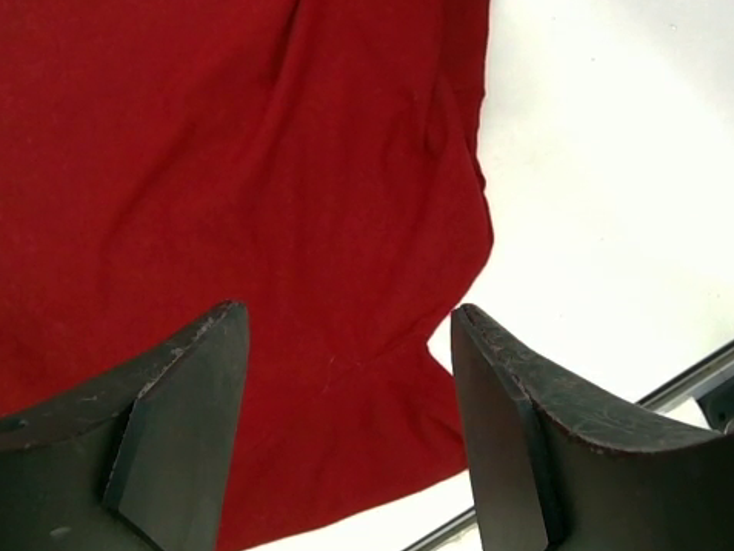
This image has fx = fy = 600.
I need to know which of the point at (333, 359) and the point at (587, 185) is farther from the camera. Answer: point at (587, 185)
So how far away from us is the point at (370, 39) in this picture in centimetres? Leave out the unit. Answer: 39.6
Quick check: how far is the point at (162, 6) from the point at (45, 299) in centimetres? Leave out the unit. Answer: 18.9
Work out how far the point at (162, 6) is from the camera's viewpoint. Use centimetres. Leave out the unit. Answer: 36.5
